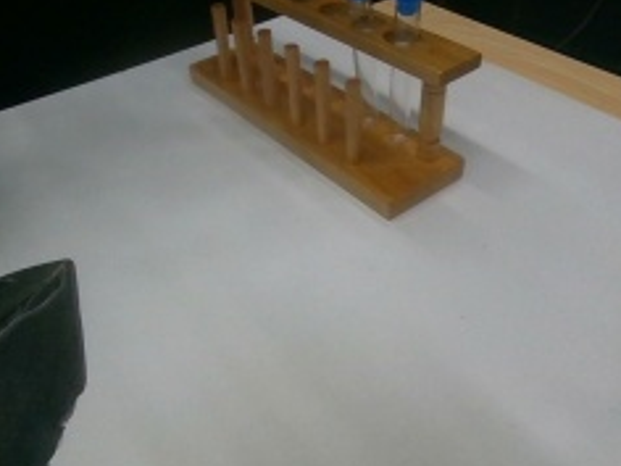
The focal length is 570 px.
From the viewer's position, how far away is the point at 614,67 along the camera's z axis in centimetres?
149.7

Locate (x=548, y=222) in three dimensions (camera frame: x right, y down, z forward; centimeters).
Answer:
(14.2, -0.6, 34.4)

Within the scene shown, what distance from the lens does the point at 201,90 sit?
48.1 centimetres

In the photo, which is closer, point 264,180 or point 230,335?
point 230,335

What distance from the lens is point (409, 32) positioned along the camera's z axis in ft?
1.09

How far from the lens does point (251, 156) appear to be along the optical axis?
16.03 inches

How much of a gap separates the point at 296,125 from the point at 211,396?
208 mm

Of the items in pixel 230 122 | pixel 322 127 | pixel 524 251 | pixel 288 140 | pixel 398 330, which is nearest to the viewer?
pixel 398 330

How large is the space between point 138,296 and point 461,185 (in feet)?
0.70

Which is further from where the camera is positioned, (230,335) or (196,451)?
(230,335)

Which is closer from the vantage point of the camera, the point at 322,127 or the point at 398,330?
the point at 398,330

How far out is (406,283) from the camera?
1.025 feet

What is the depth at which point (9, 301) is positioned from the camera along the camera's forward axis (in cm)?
7.1

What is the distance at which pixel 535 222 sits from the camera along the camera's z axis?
0.34 metres

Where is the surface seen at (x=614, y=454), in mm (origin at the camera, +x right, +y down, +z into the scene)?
(126, 92, 236)

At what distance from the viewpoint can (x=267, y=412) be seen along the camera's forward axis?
0.26 metres

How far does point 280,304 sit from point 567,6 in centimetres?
144.2

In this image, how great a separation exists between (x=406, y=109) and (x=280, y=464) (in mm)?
232

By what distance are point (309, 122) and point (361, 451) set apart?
237mm

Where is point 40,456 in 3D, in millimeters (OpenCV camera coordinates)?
(-35, 29, 72)

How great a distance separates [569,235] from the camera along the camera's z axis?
335 millimetres

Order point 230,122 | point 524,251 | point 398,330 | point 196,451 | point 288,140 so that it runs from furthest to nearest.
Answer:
1. point 230,122
2. point 288,140
3. point 524,251
4. point 398,330
5. point 196,451

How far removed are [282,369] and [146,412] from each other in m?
0.07
